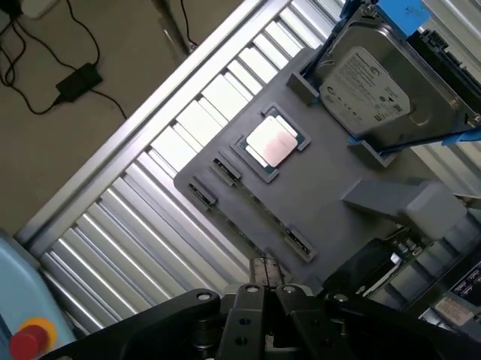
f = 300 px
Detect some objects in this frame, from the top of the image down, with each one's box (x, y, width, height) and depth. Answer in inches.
- silver hard drive: [315, 8, 165, 140], 8.2 in
- gray plastic block: [174, 50, 260, 236], 12.4 in
- black power adapter: [56, 63, 47, 40], 45.1 in
- gray plastic block: [287, 71, 32, 34], 11.1 in
- CPU processor: [246, 116, 52, 52], 11.8 in
- gray plastic block: [348, 140, 50, 30], 11.3 in
- gray plastic block: [343, 178, 124, 61], 7.0 in
- red emergency stop button: [9, 325, 40, 35], 10.6 in

